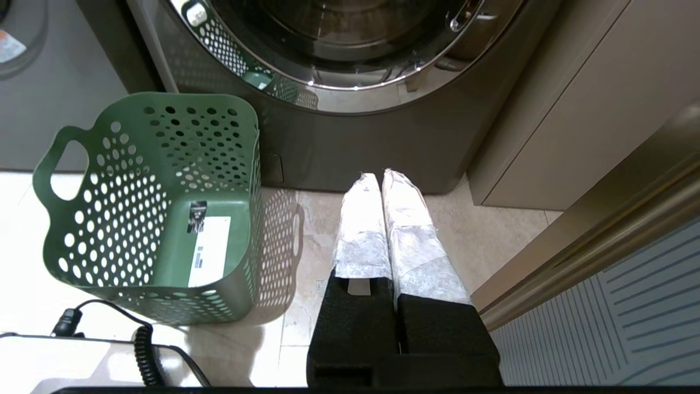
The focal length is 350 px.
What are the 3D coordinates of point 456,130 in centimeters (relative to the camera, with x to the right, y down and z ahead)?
(21.6, -14.0, 73.3)

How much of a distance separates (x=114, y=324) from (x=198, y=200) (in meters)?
0.314

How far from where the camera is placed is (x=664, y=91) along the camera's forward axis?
606 millimetres

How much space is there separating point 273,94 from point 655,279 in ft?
1.934

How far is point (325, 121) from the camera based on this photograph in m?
0.713

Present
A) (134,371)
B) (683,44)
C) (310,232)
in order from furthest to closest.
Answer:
1. (310,232)
2. (683,44)
3. (134,371)

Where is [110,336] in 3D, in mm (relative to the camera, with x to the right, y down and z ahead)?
(-480, 274, 698)

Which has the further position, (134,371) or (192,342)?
(192,342)

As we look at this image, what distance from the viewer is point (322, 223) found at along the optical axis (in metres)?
0.884

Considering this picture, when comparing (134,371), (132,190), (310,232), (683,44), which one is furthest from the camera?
(310,232)

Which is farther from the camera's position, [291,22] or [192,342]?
[192,342]

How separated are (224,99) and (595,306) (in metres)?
0.643

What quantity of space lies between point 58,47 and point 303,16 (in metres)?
0.438

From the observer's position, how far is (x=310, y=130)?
73.6 centimetres

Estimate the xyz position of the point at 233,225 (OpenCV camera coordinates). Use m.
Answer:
(-0.283, 0.065, 0.847)

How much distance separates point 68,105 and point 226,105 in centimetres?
33.8

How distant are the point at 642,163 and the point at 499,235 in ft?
1.966

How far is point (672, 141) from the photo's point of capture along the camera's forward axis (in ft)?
0.970

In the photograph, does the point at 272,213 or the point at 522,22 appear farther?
the point at 272,213

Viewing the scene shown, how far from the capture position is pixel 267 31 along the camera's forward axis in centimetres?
56.6

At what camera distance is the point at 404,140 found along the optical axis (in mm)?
759

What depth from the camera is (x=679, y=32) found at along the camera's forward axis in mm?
519

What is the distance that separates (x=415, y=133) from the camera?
740mm
